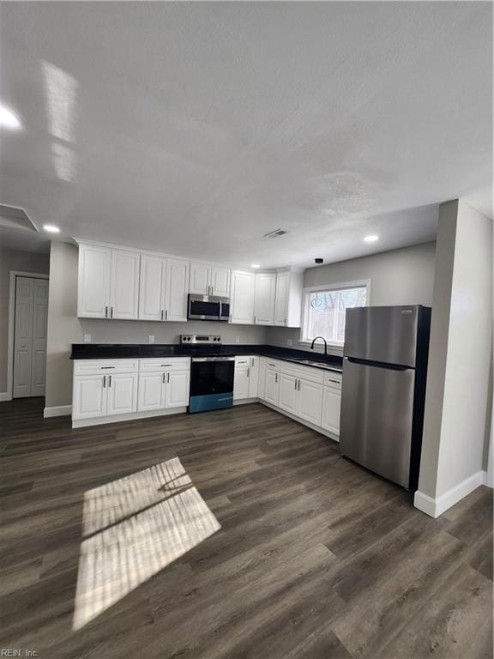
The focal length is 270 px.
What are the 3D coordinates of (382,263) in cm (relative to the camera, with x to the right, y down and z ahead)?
(181, -88, 367)

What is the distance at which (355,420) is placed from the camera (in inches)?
120

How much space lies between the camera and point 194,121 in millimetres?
1406

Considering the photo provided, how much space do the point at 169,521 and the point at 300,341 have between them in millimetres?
3560

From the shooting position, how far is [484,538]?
2.01m

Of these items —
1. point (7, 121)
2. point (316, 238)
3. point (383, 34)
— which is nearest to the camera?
point (383, 34)

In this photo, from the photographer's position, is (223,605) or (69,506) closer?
(223,605)

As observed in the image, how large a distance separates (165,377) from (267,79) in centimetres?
373

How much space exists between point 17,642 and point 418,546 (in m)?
2.35

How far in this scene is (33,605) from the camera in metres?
1.41

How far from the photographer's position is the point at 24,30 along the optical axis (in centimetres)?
100

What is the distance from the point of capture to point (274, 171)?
1.82 m

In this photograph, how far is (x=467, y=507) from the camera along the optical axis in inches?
92.7

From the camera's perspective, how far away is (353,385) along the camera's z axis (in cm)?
307

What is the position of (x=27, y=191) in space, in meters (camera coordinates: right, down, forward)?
(-1.86, -1.17, 2.32)

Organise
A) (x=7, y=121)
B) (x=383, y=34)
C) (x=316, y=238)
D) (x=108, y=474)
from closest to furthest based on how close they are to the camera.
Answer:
(x=383, y=34) → (x=7, y=121) → (x=108, y=474) → (x=316, y=238)

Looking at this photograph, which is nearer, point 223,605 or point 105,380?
point 223,605

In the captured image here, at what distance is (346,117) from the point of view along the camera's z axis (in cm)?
132

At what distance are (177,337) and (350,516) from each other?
11.9ft

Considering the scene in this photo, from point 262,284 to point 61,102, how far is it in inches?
161

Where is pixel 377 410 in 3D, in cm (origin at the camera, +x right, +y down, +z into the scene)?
(134, 83, 280)

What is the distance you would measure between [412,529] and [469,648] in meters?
0.76

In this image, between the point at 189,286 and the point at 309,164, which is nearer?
the point at 309,164
